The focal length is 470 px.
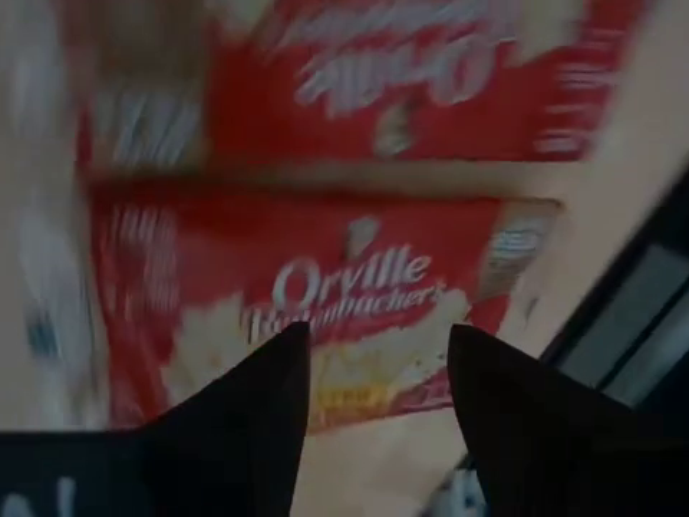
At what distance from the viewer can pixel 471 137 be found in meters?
0.156

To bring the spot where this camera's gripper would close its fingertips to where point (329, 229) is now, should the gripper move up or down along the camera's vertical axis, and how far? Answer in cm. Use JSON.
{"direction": "up", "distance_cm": 2.9}

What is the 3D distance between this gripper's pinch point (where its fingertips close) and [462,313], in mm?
84

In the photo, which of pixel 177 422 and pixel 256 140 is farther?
pixel 256 140

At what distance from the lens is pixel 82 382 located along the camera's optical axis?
15.3 centimetres

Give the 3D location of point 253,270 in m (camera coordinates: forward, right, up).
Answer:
(0.142, -0.028, -0.004)

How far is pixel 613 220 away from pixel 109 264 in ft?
0.671

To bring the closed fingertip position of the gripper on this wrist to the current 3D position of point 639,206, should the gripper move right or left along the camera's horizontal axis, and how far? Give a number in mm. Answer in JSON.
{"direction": "right", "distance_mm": 124}

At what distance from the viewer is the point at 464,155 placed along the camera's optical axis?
158 mm

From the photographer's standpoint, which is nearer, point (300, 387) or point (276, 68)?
point (300, 387)

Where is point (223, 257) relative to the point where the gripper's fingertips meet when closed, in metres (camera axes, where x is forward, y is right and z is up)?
(0.028, -0.045, 0.020)

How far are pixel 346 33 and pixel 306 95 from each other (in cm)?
2.0

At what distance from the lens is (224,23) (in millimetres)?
115

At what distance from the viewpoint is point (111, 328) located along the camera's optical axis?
0.142m

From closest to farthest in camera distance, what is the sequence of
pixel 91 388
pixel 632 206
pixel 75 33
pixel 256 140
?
1. pixel 75 33
2. pixel 256 140
3. pixel 91 388
4. pixel 632 206

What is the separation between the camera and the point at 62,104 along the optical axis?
11.4cm

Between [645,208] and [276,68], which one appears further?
[645,208]

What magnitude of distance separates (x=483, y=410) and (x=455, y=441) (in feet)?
0.625

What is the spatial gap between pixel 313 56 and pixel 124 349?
105 millimetres

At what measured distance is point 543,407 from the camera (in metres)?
0.066

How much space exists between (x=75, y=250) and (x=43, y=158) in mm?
27

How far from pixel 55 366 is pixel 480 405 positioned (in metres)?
0.133

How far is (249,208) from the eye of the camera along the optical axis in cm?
13.5

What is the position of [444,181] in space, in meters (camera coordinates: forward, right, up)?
(0.159, 0.034, 0.026)

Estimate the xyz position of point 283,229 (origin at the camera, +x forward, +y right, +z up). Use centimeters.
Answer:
(14.0, -1.8, 0.9)

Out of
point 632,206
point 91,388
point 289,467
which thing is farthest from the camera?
point 632,206

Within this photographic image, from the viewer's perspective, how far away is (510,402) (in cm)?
7.4
